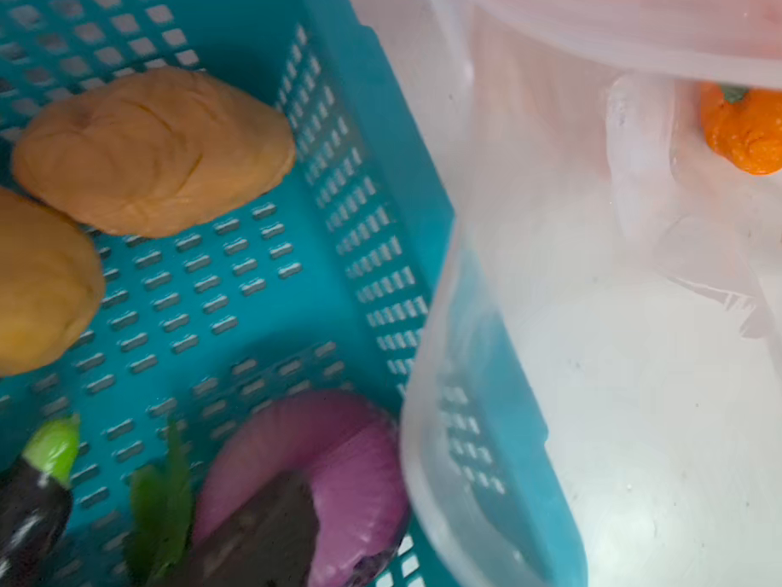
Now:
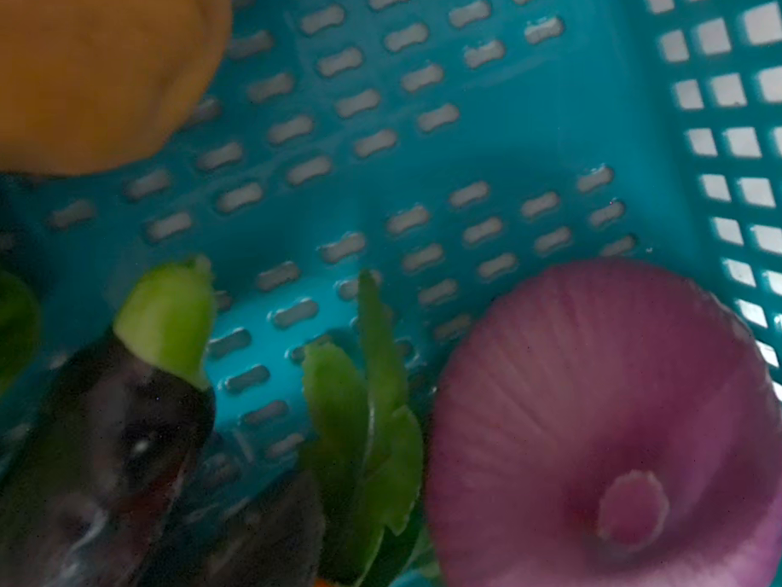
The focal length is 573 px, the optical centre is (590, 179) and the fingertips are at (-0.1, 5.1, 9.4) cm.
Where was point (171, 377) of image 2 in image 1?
[51, 480]
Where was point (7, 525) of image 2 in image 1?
out of view
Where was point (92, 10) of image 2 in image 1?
[39, 299]
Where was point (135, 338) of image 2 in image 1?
[33, 458]
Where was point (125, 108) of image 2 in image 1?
[47, 339]
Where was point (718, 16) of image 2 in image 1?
[363, 255]
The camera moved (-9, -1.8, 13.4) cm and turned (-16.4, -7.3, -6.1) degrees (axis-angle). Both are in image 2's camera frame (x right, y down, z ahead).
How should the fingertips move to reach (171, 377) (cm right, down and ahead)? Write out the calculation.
Match in image 1: (51, 480)
Lens distortion: small, but non-square pixels can throw off triangulation
Estimated depth ≈ 10.1 cm
Right of the camera ≈ -7.4 cm
Down from the camera ≈ 3.3 cm
From the fingertips = (right, down, depth) − fingertips = (-7.4, 3.3, 10.1) − (-0.1, 5.1, 9.4) = (-7.3, -1.8, 0.7) cm
Between the fingers? no
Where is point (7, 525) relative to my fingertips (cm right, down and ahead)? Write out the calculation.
Match in image 1: out of view, so can't triangulate
Estimated depth ≈ 9.8 cm
Right of the camera ≈ -10.0 cm
Down from the camera ≈ 5.5 cm
From the fingertips = (right, down, depth) − fingertips = (-10.0, 5.5, 9.8) − (-0.1, 5.1, 9.4) = (-9.9, 0.4, 0.4) cm
Between the fingers? no
